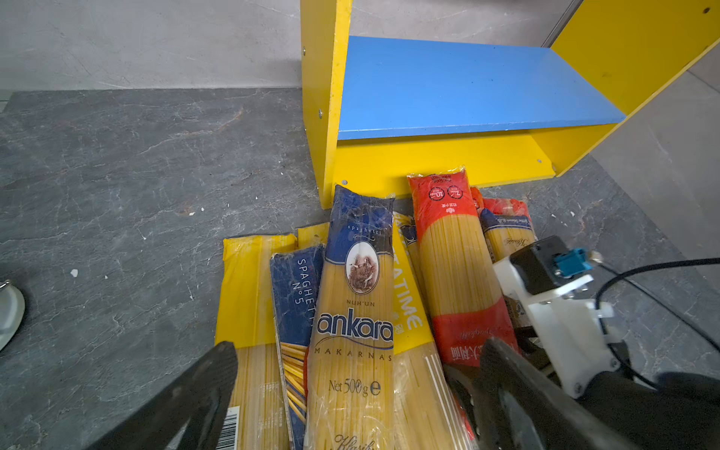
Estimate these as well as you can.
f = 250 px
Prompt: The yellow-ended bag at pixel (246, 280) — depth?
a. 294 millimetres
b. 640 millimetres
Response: a

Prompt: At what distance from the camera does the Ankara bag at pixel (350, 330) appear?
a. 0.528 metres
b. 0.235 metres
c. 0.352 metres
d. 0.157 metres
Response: b

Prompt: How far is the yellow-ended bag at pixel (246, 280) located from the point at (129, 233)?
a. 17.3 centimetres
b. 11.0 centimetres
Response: a

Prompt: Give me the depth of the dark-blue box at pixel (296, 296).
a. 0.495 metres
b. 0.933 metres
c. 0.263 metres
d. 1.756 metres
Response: c

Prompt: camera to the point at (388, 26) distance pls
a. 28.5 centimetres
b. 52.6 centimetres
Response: b

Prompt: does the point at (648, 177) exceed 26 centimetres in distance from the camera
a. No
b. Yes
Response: b

